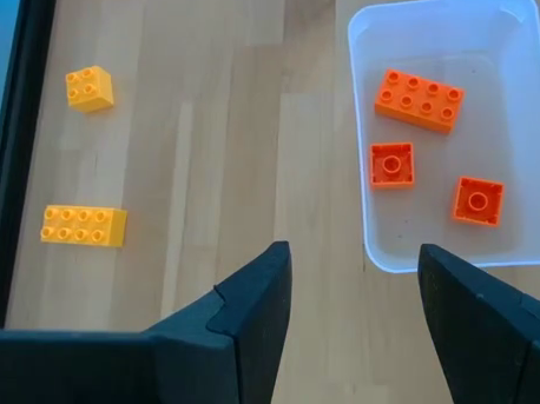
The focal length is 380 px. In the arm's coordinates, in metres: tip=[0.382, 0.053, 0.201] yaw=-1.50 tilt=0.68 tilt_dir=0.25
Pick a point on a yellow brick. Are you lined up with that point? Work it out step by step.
Yellow brick: at (89, 81)
Spot straight below the gripper: (372, 299)
Offset right in the image ≈ -0.249 m
Offset up in the image ≈ 0.192 m
Image right, in the arm's axes = (cos(yaw), sin(yaw)) = (cos(-1.50), sin(-1.50)) = (0.071, -0.997)
Image up, in the arm's axes = (-sin(yaw), cos(yaw)) = (0.997, 0.071)
Move = offset right × image right + offset up × image up = -0.249 × (0.071, -0.997) + 0.192 × (0.997, 0.071) = (0.174, 0.262) m
New position = tip + move = (0.382, 0.053) + (0.174, 0.262) = (0.556, 0.315) m
Distance to move = √(0.174² + 0.262²) = 0.315 m
Lined up (within 0.02 m)? 0.315 ≥ 0.02, so no
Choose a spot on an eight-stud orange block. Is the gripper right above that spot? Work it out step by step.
Eight-stud orange block: at (419, 101)
Spot straight below the gripper: (372, 299)
Offset right in the image ≈ 0.044 m
Offset up in the image ≈ 0.149 m
Image right, in the arm's axes = (cos(yaw), sin(yaw)) = (cos(-1.50), sin(-1.50)) = (0.071, -0.997)
Image up, in the arm's axes = (-sin(yaw), cos(yaw)) = (0.997, 0.071)
Move = offset right × image right + offset up × image up = 0.044 × (0.071, -0.997) + 0.149 × (0.997, 0.071) = (0.152, -0.033) m
New position = tip + move = (0.382, 0.053) + (0.152, -0.033) = (0.534, 0.020) m
Distance to move = √(0.152² + (-0.033)²) = 0.156 m
Lined up (within 0.02 m)? 0.156 ≥ 0.02, so no
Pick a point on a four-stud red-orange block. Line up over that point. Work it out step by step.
Four-stud red-orange block: at (393, 163)
Spot straight below the gripper: (372, 299)
Offset right in the image ≈ 0.020 m
Offset up in the image ≈ 0.103 m
Image right, in the arm's axes = (cos(yaw), sin(yaw)) = (cos(-1.50), sin(-1.50)) = (0.071, -0.997)
Image up, in the arm's axes = (-sin(yaw), cos(yaw)) = (0.997, 0.071)
Move = offset right × image right + offset up × image up = 0.020 × (0.071, -0.997) + 0.103 × (0.997, 0.071) = (0.104, -0.013) m
New position = tip + move = (0.382, 0.053) + (0.104, -0.013) = (0.486, 0.040) m
Distance to move = √(0.104² + (-0.013)²) = 0.105 m
Lined up to begin with (within 0.02 m)? 0.105 ≥ 0.02, so no
